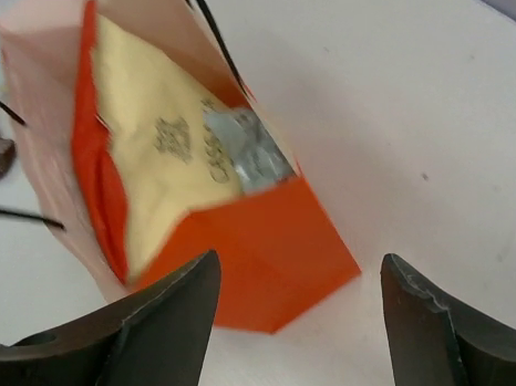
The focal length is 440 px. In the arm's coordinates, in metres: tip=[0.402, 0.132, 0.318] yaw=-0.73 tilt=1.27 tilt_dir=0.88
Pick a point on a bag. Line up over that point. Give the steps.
Bag: pixel (285, 258)
Going straight down, the gripper lands at: (354, 343)
Error right in the picture ≈ -0.036 m
Error up in the picture ≈ 0.042 m
Picture right, in the arm's axes = (cos(yaw), sin(yaw)) = (cos(-0.73), sin(-0.73)) = (0.745, -0.667)
Picture up, in the arm's axes = (-sin(yaw), cos(yaw)) = (0.667, 0.745)
Move = error right × picture right + error up × picture up = -0.036 × (0.745, -0.667) + 0.042 × (0.667, 0.745) = (0.001, 0.055) m
Goal = tip + move = (0.402, 0.132) + (0.001, 0.055) = (0.403, 0.187) m
Length of the move = √(0.001² + 0.055²) = 0.055 m
Already lined up (within 0.02 m)? 0.055 ≥ 0.02, so no
